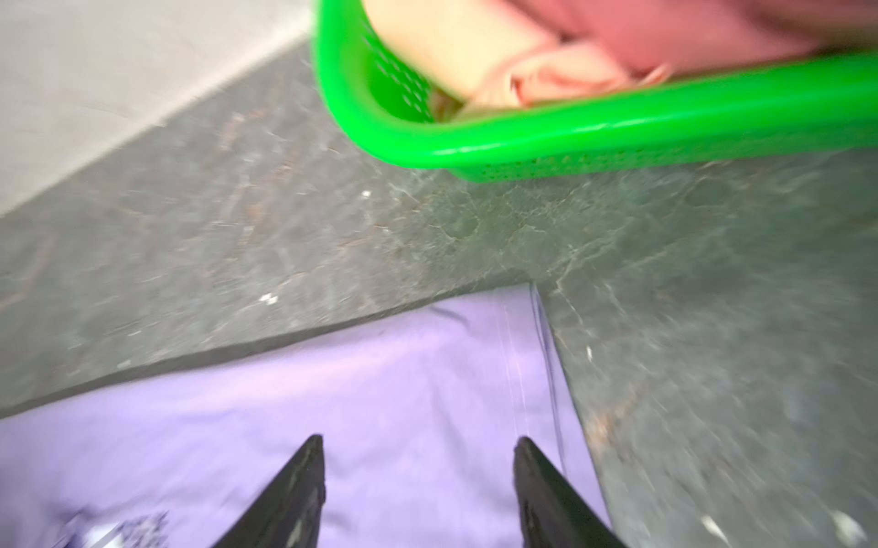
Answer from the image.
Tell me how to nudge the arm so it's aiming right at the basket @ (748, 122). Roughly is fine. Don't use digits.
Nine centimetres to the right, eight centimetres up.
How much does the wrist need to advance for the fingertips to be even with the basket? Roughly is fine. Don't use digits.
Three centimetres.
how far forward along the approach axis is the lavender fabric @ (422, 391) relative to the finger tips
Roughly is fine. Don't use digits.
Eight centimetres.
